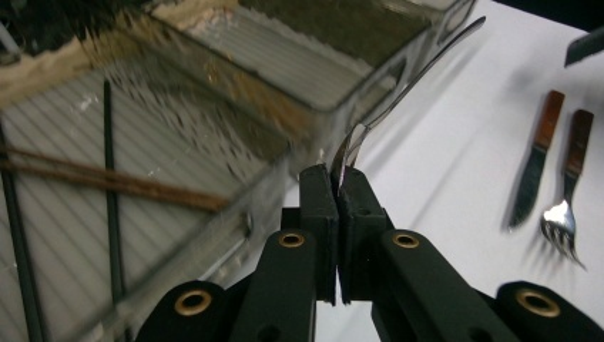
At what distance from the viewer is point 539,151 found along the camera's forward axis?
271 mm

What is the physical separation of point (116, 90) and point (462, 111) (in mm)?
326

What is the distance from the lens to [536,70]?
14.24 inches

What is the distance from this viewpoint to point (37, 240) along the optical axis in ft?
0.623

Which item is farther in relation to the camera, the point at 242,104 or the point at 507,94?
the point at 507,94

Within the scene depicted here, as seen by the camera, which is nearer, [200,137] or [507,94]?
[200,137]

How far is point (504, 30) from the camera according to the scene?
413 millimetres

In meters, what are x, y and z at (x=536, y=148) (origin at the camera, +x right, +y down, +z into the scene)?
(0.209, -0.020, 0.273)

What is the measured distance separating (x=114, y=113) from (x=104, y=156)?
0.156 feet

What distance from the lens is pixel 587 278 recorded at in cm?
21.0

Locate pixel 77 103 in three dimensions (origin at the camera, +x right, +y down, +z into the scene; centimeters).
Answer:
(-19.2, -5.8, 26.2)

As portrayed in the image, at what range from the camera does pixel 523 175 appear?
256mm

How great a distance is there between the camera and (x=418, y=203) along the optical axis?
23.5 centimetres

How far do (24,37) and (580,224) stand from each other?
46.5 centimetres

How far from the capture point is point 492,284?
0.661ft

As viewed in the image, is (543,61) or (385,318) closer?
(385,318)

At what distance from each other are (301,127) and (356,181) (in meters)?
0.098
